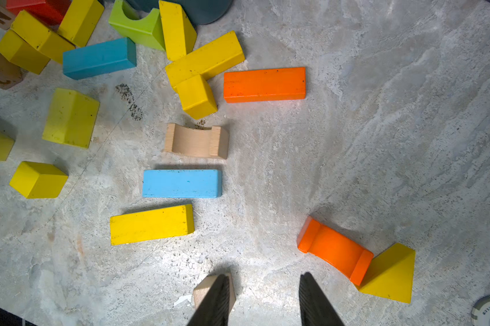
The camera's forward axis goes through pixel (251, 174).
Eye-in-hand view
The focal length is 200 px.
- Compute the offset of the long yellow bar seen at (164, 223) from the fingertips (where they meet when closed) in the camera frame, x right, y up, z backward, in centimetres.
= -10.1, 0.0, -11.6
